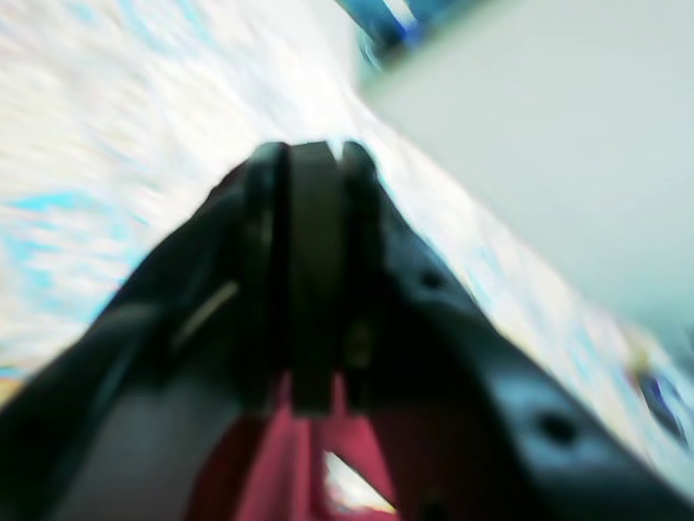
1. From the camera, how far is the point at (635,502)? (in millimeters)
58 mm
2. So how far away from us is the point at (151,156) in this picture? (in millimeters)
476 mm
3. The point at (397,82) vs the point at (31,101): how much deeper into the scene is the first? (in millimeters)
330 mm
